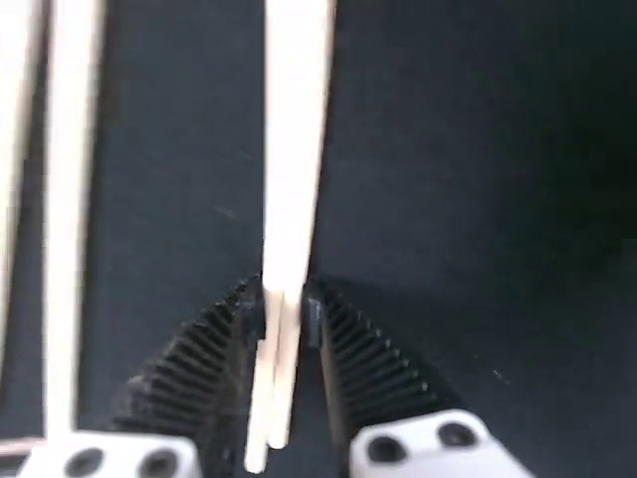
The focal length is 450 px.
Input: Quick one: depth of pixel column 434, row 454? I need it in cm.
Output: about 7.2 centimetres
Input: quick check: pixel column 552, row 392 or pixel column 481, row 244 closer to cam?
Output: pixel column 481, row 244
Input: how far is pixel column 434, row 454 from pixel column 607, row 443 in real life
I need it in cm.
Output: about 11.4 centimetres
